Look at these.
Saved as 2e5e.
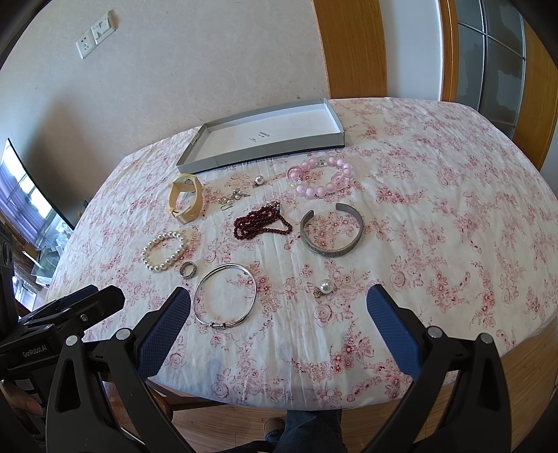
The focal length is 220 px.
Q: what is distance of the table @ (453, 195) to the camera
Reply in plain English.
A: Judging by eye, the table @ (453, 195) is 8.4 inches from the camera.
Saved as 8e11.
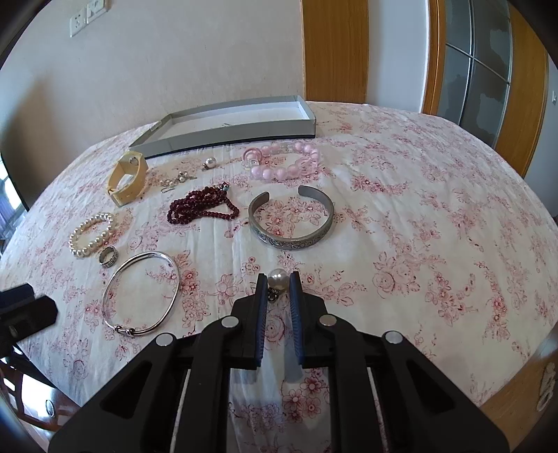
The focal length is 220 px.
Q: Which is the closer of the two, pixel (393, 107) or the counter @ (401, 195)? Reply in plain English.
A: Looking at pixel (393, 107) and the counter @ (401, 195), what sits nearer the lens is the counter @ (401, 195).
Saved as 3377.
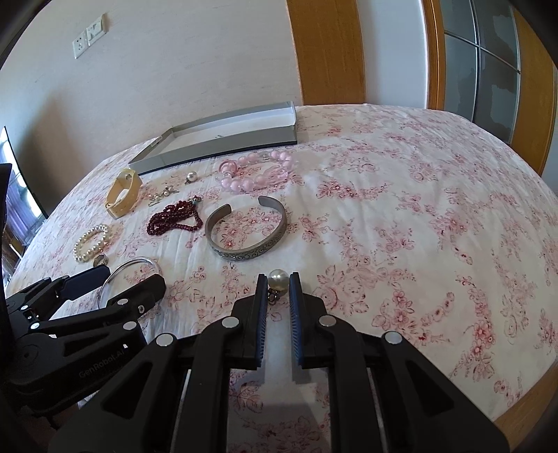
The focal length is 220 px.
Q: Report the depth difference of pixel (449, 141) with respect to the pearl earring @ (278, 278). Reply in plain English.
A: Along the optical axis, pixel (449, 141) lies beyond the pearl earring @ (278, 278) by 5.1 inches.
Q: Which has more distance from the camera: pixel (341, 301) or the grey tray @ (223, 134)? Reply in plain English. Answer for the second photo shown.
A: Between pixel (341, 301) and the grey tray @ (223, 134), the one that lies farther from the camera is the grey tray @ (223, 134).
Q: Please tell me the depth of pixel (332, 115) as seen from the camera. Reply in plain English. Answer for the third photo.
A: The distance between the lens and pixel (332, 115) is 14.9 inches.
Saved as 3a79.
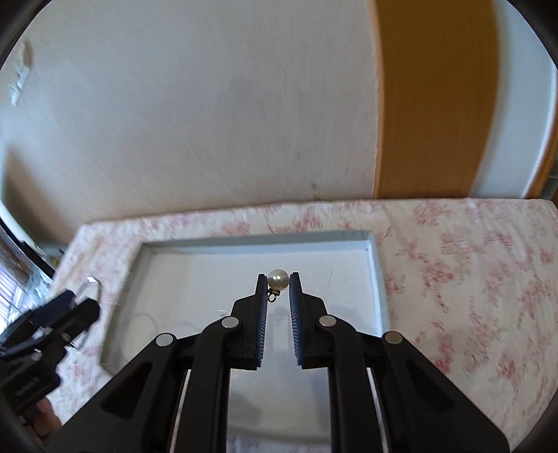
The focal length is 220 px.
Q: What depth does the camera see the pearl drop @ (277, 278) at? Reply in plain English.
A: In camera coordinates, the pearl drop @ (277, 278) has a depth of 4.9 inches.
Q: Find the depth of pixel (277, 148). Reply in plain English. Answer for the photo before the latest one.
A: Pixel (277, 148) has a depth from the camera of 11.2 inches.
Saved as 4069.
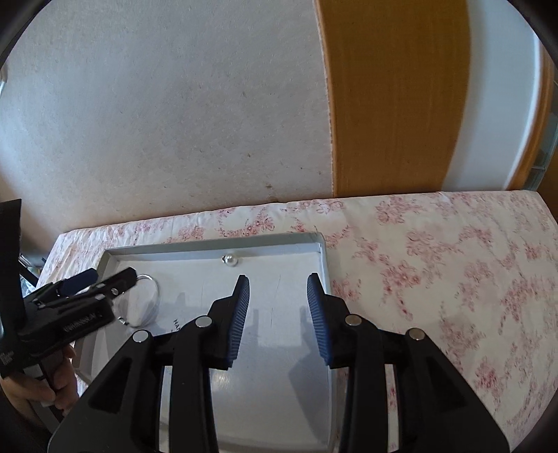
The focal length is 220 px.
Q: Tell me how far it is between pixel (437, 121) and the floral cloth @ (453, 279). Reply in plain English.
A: Measured in 3D, the distance from pixel (437, 121) to the floral cloth @ (453, 279) is 6.7 inches.
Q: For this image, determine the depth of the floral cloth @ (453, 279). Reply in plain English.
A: The z-distance from the camera to the floral cloth @ (453, 279) is 6.2 inches.
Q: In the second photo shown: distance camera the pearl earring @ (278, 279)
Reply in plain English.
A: Judging by eye, the pearl earring @ (278, 279) is 5.1 inches from the camera.
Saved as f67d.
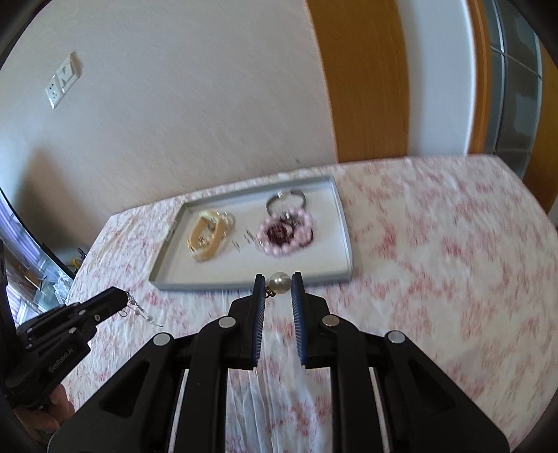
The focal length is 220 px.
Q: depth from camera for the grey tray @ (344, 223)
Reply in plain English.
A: The depth at the grey tray @ (344, 223) is 11.1 inches.
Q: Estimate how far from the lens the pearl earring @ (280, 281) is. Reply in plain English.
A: Measured from the camera, the pearl earring @ (280, 281) is 5.0 inches away.
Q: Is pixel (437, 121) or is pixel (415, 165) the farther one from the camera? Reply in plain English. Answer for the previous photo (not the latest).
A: Of pixel (437, 121) and pixel (415, 165), the more distant from the viewpoint is pixel (415, 165).
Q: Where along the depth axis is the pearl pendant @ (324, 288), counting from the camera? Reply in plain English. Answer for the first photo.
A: Judging by eye, the pearl pendant @ (324, 288) is 7.2 inches from the camera.
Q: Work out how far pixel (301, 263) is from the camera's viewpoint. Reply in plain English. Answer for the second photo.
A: The z-distance from the camera to pixel (301, 263) is 5.5 inches.
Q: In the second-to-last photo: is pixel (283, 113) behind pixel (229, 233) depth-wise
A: no
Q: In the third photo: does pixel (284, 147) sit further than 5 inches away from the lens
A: yes
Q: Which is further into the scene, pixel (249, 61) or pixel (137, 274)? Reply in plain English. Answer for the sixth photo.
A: Between pixel (249, 61) and pixel (137, 274), the greater distance from the camera belongs to pixel (137, 274).
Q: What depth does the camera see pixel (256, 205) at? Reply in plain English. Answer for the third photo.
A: The photo places pixel (256, 205) at a depth of 7.7 inches.
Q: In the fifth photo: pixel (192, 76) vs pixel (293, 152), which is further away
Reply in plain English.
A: Given pixel (192, 76) and pixel (293, 152), the farther one from the lens is pixel (293, 152).
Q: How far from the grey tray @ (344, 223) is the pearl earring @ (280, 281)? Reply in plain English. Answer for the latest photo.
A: The distance separating the pearl earring @ (280, 281) and the grey tray @ (344, 223) is roughly 7.1 inches.
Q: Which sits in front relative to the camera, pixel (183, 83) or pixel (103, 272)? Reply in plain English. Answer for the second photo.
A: Out of pixel (183, 83) and pixel (103, 272), closest to the camera is pixel (103, 272).
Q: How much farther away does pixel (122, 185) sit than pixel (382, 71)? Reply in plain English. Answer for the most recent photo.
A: From the viewpoint, pixel (122, 185) is farther than pixel (382, 71) by approximately 8.7 inches.
